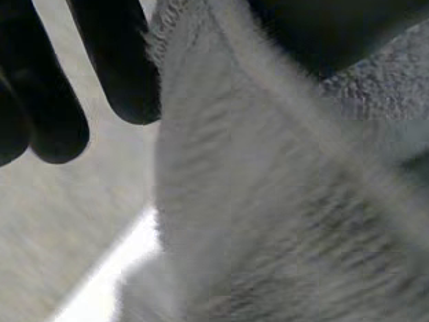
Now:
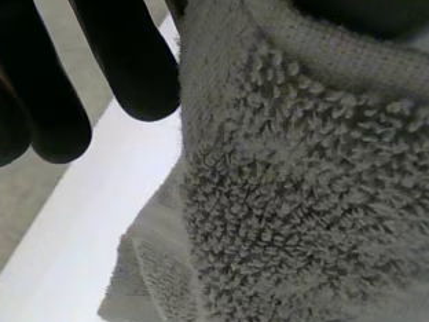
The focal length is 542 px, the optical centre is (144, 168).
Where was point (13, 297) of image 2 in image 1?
out of view
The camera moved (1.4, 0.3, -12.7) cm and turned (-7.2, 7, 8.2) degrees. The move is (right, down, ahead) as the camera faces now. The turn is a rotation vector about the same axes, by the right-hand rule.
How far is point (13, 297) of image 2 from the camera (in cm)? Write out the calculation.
Match in image 1: out of view, so can't triangulate
Depth ≈ 63.9 cm
